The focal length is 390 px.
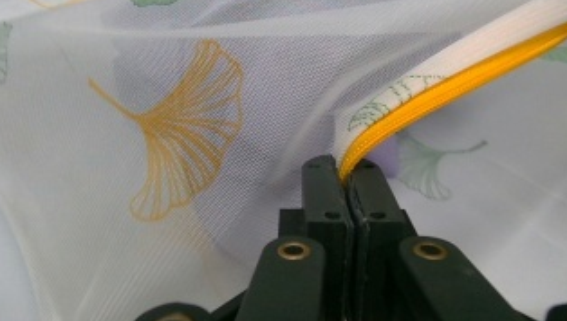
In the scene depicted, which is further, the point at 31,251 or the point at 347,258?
the point at 31,251

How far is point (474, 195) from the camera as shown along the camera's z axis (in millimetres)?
185

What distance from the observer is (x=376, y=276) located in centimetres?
7.6

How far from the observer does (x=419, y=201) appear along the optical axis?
0.18m

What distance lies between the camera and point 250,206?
16.3 cm

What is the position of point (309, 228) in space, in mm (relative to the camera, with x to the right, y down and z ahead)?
(5, 13, 77)

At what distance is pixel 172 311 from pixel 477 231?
0.15 m

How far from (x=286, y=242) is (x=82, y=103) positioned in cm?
15.5

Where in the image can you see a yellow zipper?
(445, 96)

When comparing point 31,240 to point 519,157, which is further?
point 519,157

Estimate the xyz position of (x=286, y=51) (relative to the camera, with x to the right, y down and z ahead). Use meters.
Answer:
(0.001, -0.040, 0.143)

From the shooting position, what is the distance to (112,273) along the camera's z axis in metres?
0.15

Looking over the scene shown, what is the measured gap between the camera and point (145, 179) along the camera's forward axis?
174 mm

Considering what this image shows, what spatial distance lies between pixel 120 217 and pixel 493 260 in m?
0.16

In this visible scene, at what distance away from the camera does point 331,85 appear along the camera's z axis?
13.7 cm

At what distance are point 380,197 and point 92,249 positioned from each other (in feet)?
0.42

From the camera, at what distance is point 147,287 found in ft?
0.49

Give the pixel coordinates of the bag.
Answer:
(186, 67)

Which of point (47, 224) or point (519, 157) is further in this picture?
point (519, 157)
